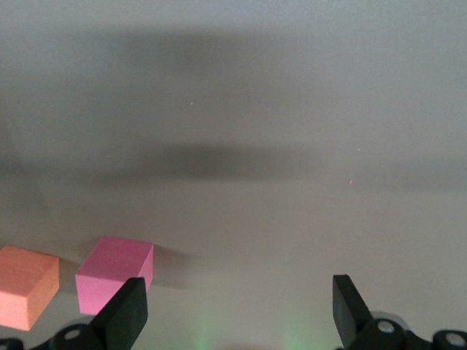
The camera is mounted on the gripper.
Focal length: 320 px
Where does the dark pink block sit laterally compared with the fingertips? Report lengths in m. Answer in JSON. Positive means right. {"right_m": -0.143}
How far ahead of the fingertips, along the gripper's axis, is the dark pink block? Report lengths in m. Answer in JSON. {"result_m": 0.174}
